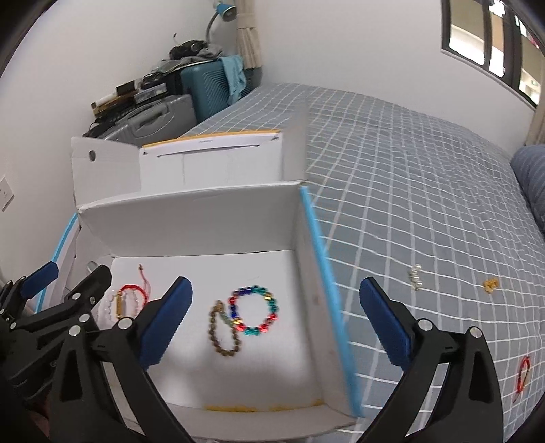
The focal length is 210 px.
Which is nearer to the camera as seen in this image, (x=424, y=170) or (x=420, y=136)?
(x=424, y=170)

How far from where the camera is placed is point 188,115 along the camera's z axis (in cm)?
73.9

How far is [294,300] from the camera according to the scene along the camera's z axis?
25.8 cm

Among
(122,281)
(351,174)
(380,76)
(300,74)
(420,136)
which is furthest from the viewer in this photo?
(300,74)

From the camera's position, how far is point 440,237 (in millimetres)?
326

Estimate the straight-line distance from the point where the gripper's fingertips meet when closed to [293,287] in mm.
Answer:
151

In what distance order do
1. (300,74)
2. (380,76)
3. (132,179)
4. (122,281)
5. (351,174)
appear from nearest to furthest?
1. (122,281)
2. (132,179)
3. (351,174)
4. (380,76)
5. (300,74)

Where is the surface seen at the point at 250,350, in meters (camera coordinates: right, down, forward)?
(-0.033, 0.150, 0.211)

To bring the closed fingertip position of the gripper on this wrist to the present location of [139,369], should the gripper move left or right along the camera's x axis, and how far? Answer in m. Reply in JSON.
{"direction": "left", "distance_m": 0.045}

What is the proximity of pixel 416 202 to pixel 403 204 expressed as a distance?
45 mm

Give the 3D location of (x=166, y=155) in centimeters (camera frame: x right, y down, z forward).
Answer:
(-25.6, -15.2, 41.5)

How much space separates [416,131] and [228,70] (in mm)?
889

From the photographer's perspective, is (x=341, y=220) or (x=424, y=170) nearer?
(x=341, y=220)

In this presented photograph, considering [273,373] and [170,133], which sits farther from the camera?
[170,133]

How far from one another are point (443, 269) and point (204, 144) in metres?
0.535

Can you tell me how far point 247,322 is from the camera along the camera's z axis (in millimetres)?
233

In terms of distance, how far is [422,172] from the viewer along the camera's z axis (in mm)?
499

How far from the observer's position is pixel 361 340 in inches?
8.35

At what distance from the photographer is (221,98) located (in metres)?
0.838

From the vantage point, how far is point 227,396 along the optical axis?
17.0 cm

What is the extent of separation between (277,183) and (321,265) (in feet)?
0.353

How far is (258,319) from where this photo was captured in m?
0.237

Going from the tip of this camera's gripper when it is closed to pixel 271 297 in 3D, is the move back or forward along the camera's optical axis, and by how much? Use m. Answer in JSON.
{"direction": "forward", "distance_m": 0.124}

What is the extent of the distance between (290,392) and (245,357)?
6.6 cm

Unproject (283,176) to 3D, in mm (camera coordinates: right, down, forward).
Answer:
(11, -99, 447)

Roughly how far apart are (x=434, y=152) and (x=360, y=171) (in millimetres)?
423

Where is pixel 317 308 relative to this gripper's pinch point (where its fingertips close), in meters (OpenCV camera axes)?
(0.035, 0.045, 0.053)
